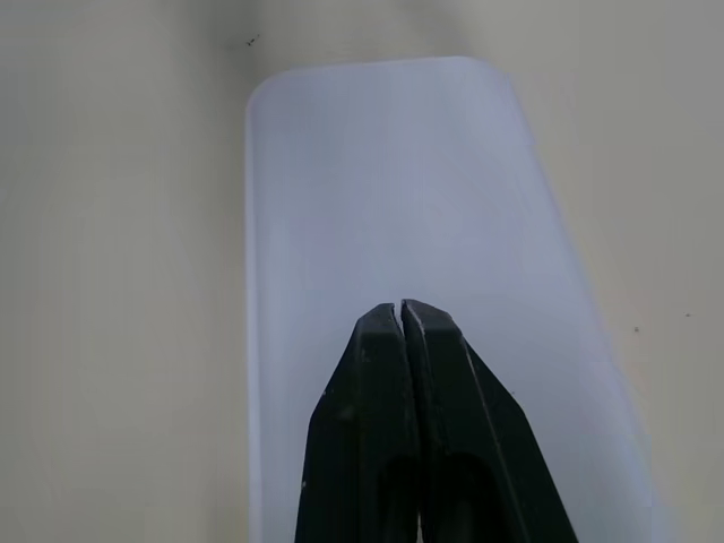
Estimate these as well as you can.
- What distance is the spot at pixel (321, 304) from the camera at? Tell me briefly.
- 10.6 centimetres from the camera.
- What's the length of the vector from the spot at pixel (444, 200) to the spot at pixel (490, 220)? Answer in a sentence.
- It comes to 1.3 centimetres.
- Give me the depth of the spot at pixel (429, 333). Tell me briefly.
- Around 7.4 centimetres.
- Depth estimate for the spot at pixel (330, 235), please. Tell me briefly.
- Maybe 11.4 centimetres.
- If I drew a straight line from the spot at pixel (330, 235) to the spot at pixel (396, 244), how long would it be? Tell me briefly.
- Somewhere around 1.7 centimetres.
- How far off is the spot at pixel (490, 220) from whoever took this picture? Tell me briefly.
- About 11.8 centimetres.
